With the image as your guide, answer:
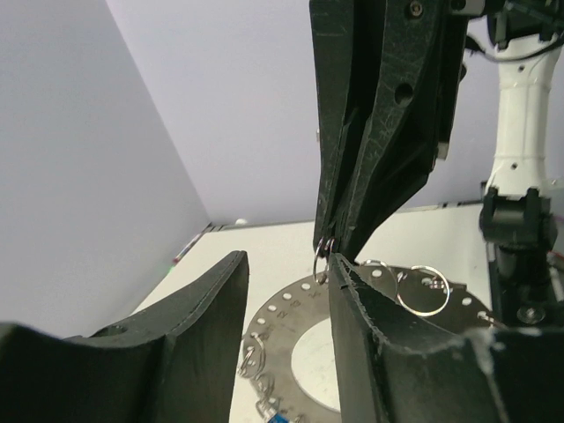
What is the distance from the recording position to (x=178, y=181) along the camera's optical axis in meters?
1.074

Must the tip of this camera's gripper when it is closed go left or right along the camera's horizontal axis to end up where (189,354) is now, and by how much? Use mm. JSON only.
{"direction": "left", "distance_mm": 20}

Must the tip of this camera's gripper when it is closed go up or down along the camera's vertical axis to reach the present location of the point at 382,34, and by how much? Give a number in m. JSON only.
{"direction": "up", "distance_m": 0.101}

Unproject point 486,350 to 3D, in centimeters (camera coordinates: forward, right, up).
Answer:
(3.2, 1.8, -1.2)

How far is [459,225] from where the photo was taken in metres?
0.715

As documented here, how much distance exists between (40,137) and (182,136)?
361mm

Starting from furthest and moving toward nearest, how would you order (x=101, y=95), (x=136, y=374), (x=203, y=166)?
(x=203, y=166), (x=101, y=95), (x=136, y=374)

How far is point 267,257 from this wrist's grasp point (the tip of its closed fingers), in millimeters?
707

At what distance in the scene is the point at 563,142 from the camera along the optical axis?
691 mm

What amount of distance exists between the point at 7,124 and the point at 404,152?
75.8 centimetres

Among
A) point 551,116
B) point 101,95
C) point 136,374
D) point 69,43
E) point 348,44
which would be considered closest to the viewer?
point 136,374

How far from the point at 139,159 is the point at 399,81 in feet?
2.933

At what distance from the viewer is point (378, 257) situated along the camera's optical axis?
0.714 meters

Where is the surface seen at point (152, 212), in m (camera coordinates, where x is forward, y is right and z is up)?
(0.980, -0.327, -0.004)

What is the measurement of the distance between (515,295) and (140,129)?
0.877 m

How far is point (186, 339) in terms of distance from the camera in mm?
74

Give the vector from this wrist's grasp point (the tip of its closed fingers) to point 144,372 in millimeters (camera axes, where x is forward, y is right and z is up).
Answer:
(-94, -22, -5)

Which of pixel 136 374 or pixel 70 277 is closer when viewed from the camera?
pixel 136 374

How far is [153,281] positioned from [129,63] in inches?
21.31

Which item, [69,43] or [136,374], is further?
[69,43]

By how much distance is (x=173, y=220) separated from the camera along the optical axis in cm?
104.4

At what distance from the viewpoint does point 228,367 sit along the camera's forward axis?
0.114 meters

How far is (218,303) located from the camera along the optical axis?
0.100 meters

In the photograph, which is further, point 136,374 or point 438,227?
point 438,227

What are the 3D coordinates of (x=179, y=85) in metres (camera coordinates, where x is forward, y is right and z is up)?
(0.962, -0.254, 0.314)

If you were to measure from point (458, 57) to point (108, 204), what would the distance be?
2.754 feet

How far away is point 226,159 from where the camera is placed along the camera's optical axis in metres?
1.028
